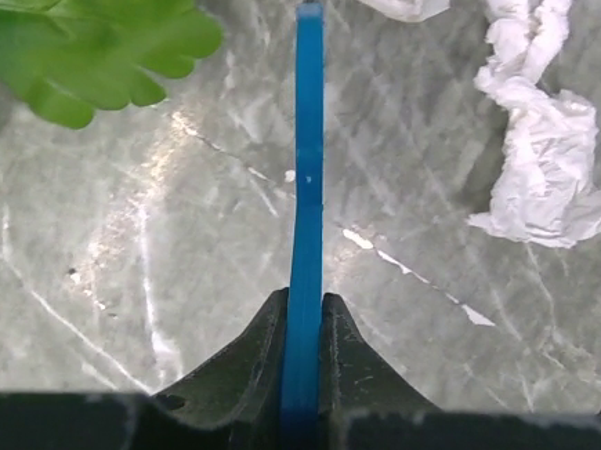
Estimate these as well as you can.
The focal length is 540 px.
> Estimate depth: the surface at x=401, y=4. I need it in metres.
approximately 0.260 metres
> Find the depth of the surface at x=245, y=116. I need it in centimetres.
approximately 27.9 centimetres
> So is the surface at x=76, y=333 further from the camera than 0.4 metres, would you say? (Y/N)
N
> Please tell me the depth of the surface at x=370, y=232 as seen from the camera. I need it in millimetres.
approximately 298 millimetres
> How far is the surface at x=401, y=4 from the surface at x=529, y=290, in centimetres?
approximately 17.8 centimetres
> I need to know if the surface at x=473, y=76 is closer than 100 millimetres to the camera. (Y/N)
N
